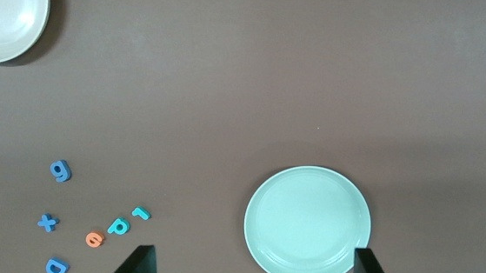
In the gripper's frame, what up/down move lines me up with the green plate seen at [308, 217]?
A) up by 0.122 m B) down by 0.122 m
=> B)
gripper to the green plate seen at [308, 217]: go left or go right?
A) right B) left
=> A)
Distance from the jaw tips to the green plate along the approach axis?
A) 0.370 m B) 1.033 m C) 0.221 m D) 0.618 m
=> A)
